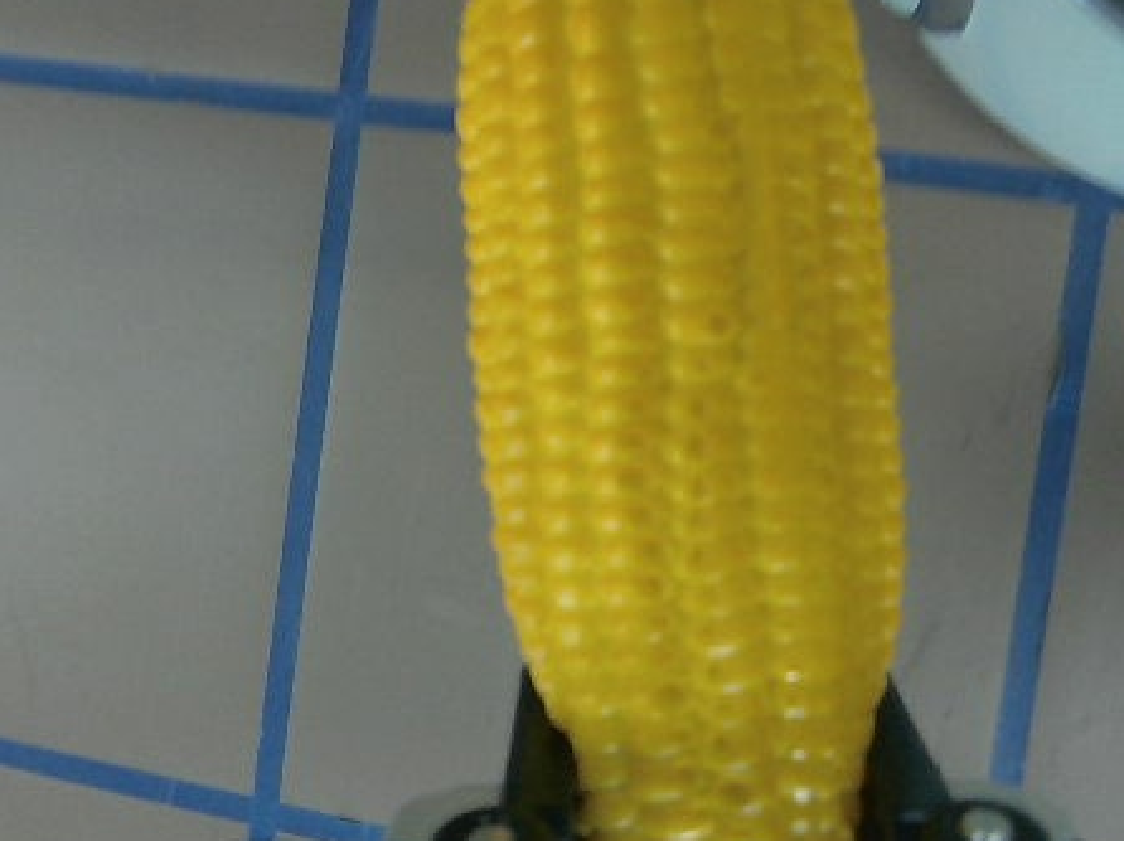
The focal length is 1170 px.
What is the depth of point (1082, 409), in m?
0.339
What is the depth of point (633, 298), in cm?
12.0
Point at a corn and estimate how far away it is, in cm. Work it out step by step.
Pixel: (671, 182)
Edge pixels: (476, 412), (893, 382)
Size in pixels = √((893 − 476)² + (412 − 382)²) = 418 px
Actual size ≈ 4.6 cm
Depth = focal length × actual size / size in pixels = 1170 × 4.6 / 418 = 12.9 cm
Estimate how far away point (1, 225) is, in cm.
39.8
